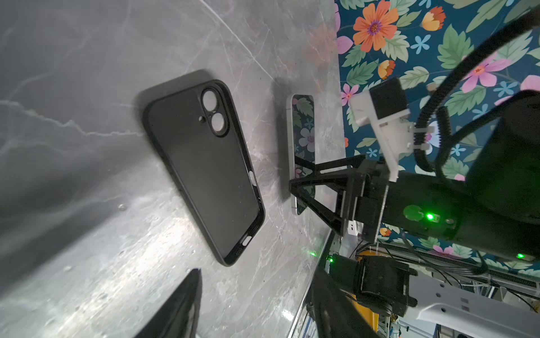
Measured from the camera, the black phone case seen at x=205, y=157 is 16 cm away.
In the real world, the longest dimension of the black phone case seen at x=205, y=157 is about 15 cm.
